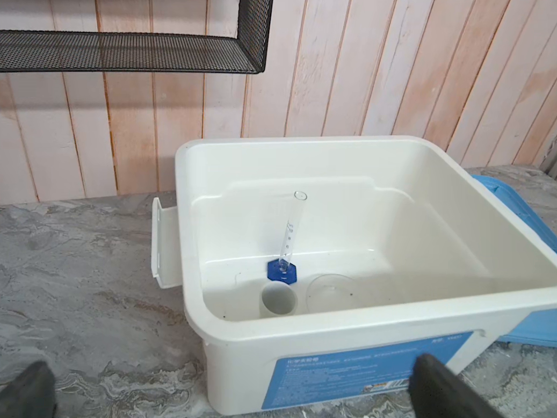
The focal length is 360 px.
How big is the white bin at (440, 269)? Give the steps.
Physical size: about 34.6 cm
Edges: (160, 285), (533, 232)
Size in pixels = sqrt((533 - 160)^2 + (285 - 232)^2) = 377 px
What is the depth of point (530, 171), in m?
0.763
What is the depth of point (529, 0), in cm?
58.6
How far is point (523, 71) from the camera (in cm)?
65.9
